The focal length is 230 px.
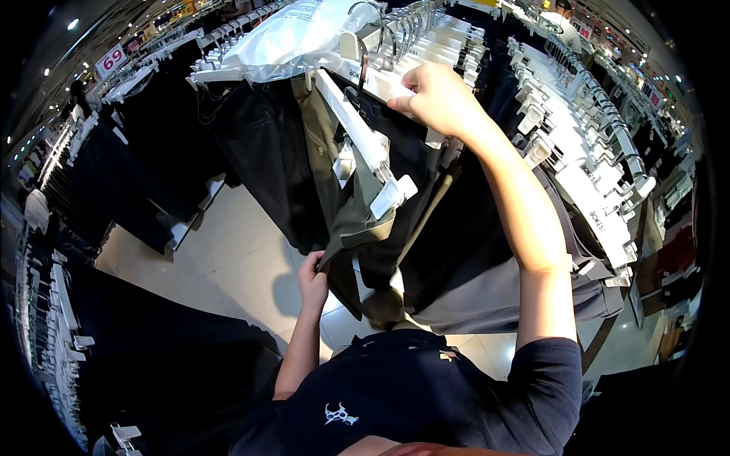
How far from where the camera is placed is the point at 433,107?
0.204m

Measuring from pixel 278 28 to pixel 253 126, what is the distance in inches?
11.85

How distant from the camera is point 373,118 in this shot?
31.3 cm

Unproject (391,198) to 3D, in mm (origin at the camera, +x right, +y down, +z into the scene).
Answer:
(41, -18, 249)

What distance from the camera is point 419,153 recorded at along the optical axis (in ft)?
0.906

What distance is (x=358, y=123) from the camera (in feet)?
0.889

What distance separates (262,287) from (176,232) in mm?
945

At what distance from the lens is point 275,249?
1502mm

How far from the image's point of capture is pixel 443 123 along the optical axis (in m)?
0.205

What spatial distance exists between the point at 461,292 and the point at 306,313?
1.384 feet

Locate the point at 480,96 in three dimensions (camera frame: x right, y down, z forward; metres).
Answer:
(0.327, -0.303, 0.478)

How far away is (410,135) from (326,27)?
8.28 inches

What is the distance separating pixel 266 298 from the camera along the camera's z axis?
4.540 ft

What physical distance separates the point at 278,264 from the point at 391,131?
4.420 feet

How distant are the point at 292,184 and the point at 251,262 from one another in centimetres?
99.1

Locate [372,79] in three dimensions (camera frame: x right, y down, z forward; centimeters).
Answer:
(2.5, -18.0, 27.3)

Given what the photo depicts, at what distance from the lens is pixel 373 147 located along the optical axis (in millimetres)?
262

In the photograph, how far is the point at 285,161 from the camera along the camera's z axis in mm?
622
